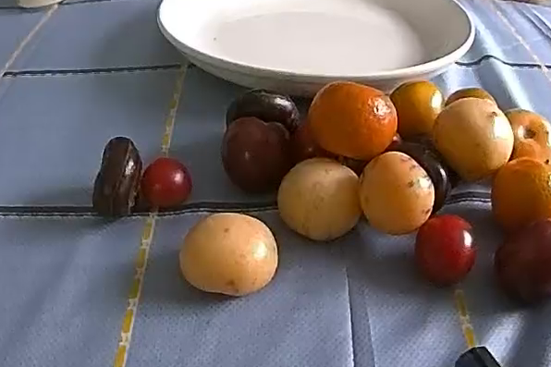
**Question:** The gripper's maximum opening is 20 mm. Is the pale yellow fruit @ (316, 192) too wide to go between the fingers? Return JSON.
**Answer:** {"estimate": true}

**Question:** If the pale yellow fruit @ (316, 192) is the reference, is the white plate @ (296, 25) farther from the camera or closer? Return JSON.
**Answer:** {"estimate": "farther"}

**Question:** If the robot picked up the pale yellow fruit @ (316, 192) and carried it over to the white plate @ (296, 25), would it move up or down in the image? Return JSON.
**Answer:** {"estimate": "up"}

